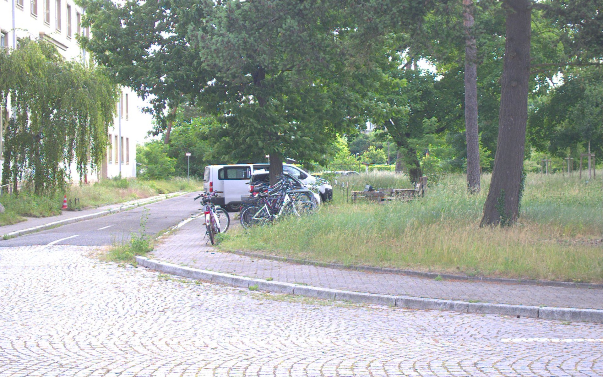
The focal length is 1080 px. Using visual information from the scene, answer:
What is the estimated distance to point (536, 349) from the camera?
893cm

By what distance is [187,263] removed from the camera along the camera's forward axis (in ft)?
56.1

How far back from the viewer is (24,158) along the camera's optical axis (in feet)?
147

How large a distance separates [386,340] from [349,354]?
927 mm

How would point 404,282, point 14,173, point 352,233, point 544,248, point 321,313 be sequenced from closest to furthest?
point 321,313 → point 404,282 → point 544,248 → point 352,233 → point 14,173

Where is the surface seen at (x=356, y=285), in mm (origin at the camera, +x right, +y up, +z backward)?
(744, -1300, -13970)

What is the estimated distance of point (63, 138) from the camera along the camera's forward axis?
43802 mm

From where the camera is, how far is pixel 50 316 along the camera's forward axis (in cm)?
1164

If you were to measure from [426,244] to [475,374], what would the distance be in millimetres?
9734

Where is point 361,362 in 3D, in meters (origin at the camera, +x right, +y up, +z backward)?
(0.48, -1.37, -8.36)

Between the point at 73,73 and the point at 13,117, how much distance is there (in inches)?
224

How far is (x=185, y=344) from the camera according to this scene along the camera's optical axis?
937 cm

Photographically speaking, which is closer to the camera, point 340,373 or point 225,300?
point 340,373

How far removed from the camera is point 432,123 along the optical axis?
55.9 metres

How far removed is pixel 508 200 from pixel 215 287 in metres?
8.47

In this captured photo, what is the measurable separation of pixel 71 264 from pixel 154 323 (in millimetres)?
7410

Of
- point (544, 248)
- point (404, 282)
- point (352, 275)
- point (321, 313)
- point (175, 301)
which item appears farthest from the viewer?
point (544, 248)

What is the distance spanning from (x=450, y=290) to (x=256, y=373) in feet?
18.7

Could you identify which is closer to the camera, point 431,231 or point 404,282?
point 404,282

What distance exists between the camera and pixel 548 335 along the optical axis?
9952 mm

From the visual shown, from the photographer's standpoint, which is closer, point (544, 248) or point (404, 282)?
point (404, 282)

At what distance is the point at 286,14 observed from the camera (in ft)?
54.7

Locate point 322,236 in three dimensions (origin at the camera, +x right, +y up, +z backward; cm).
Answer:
(40, -88, -1844)
